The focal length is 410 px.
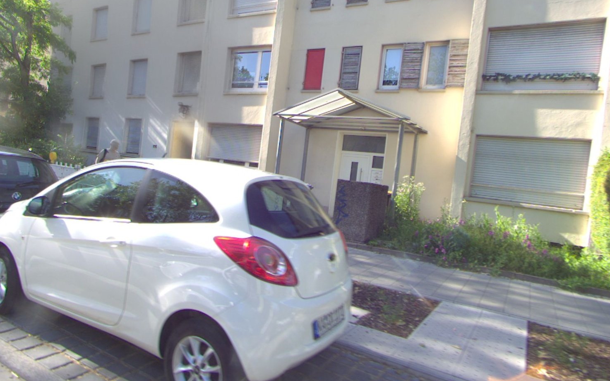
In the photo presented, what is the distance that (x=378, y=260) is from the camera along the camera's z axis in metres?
8.03

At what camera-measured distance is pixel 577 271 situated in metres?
7.82

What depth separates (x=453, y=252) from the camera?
813 cm

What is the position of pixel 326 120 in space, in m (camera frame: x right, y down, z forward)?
(0.73, -2.33, 14.12)

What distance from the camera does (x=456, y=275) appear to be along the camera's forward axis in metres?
7.34

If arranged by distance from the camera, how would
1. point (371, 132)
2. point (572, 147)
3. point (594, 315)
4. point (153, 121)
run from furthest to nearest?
point (153, 121) > point (371, 132) > point (572, 147) > point (594, 315)

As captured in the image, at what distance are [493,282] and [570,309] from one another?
4.35ft

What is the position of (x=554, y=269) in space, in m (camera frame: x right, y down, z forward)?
(4.37, 1.33, 7.40)

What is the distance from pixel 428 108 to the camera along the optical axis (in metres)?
12.5

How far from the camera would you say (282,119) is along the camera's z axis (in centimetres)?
1256

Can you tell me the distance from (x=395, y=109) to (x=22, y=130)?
17788mm

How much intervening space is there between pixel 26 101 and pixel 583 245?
2440 centimetres

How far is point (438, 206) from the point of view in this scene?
12.3m

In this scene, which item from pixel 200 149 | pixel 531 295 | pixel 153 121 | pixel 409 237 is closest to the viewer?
pixel 531 295

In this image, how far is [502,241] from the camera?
811 centimetres

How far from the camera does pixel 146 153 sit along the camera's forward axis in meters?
18.6

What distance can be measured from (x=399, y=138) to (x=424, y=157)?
978mm

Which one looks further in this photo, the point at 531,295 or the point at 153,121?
the point at 153,121

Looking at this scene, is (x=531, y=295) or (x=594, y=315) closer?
(x=594, y=315)

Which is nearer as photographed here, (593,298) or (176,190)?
(176,190)

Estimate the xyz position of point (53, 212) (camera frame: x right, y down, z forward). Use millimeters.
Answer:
(-2062, 171, 3255)

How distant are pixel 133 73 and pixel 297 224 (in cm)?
1885

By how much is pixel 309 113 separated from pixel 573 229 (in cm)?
777
